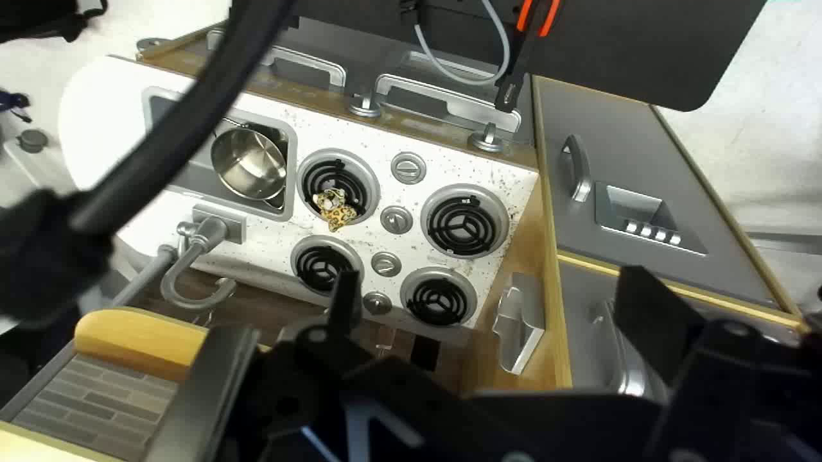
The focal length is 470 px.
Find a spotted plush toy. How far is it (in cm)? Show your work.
Location: (338, 212)
Endpoints: (325, 190), (345, 224)
Size in pixels = √((345 - 325)² + (224 - 190)²) = 39 px
Actual size ≈ 6.1 cm
Depth = focal length · actual size / size in pixels = 470 · 6.1 / 39 = 73.5 cm
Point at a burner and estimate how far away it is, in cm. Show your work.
Location: (463, 210)
Endpoints: (422, 221), (508, 221)
Size in pixels = 508 - 422 = 86 px
Actual size ≈ 12.8 cm
Depth = focal length · actual size / size in pixels = 470 · 12.8 / 86 = 70.0 cm
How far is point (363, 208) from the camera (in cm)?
72.7
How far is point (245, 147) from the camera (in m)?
0.742
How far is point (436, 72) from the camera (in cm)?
77.5
